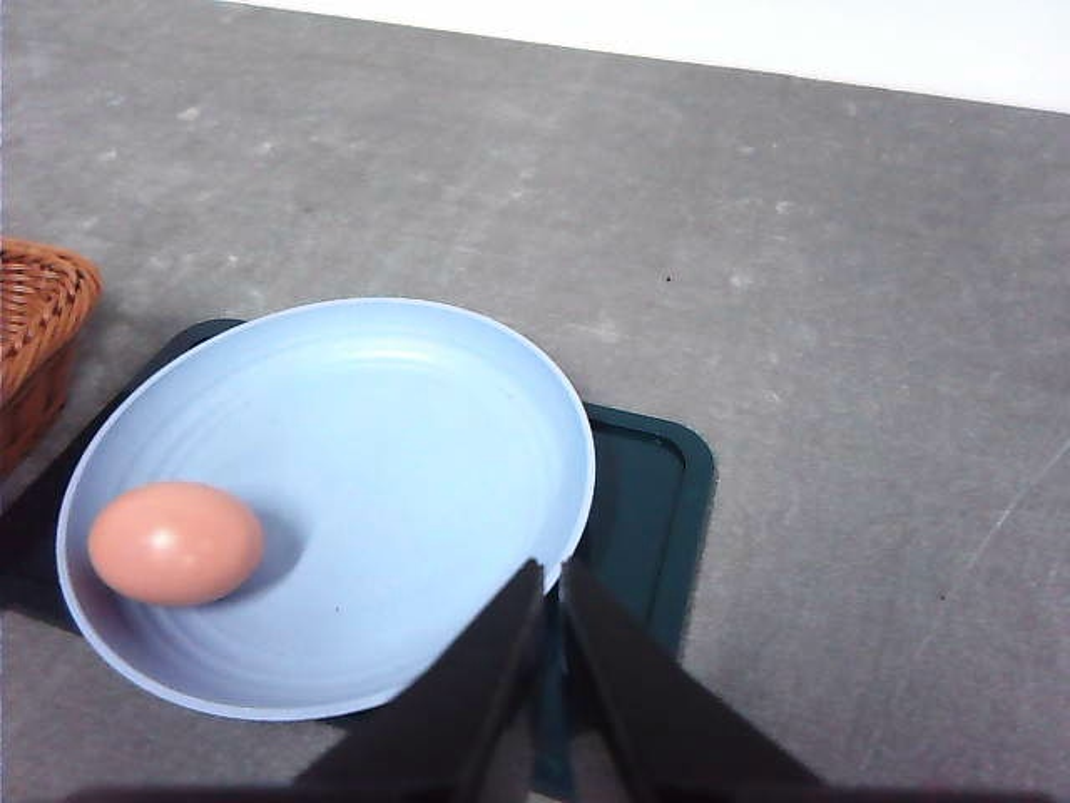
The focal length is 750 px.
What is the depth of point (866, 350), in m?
0.389
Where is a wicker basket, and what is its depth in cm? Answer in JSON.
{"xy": [50, 285], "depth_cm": 33.1}
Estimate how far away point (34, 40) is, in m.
0.641
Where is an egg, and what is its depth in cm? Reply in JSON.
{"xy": [169, 542], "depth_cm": 25.0}
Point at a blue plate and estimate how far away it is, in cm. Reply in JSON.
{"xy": [407, 447], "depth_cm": 32.5}
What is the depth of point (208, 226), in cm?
45.6
